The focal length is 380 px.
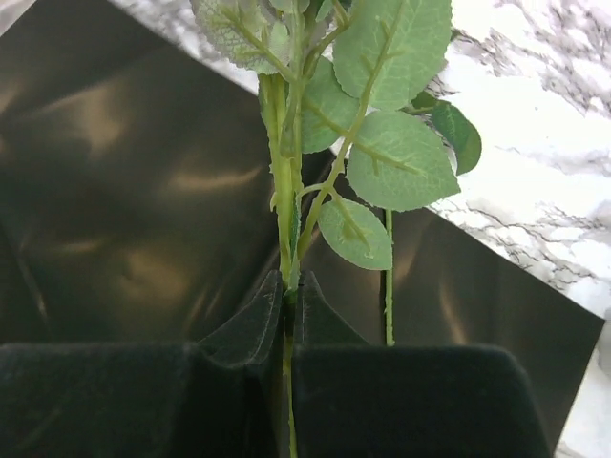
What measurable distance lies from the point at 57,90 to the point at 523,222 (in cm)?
38.8

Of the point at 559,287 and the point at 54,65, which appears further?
the point at 559,287

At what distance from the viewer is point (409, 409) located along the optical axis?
0.098 feet

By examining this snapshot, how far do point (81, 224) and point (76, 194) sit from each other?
0.076ft

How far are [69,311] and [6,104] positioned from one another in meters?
0.156

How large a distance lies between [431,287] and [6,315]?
1.047 ft

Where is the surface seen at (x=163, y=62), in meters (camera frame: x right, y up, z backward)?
(-0.115, 0.134, -0.296)

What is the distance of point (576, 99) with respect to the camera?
0.336 m

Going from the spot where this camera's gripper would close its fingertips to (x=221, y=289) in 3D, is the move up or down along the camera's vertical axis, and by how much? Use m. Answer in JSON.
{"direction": "down", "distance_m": 0.026}

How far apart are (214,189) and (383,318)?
0.168 metres

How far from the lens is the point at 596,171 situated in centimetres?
33.0

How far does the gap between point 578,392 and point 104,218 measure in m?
0.404

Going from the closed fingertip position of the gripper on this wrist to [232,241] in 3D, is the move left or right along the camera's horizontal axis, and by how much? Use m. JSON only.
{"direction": "left", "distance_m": 0.053}

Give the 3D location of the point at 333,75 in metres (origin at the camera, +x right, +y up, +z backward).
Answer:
(0.008, 0.050, -0.119)

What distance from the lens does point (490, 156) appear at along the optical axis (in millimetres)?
324

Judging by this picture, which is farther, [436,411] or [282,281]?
[282,281]

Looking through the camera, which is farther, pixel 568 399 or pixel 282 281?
pixel 568 399

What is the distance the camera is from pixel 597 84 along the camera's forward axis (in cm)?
33.9

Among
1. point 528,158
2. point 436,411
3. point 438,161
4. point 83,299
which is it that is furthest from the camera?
point 528,158

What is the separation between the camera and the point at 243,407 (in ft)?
0.170

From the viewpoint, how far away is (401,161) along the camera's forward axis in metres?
0.125

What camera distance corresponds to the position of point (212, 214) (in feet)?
0.951

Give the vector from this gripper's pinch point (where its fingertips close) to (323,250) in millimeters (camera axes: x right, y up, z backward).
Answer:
(18, 4, -151)

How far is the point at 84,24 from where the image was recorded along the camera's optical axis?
28.7 centimetres

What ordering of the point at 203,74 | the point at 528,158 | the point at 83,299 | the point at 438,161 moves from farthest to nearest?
1. the point at 528,158
2. the point at 203,74
3. the point at 83,299
4. the point at 438,161

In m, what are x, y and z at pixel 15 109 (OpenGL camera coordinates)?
(-0.212, 0.088, -0.269)

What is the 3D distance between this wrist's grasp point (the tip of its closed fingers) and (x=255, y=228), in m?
0.151
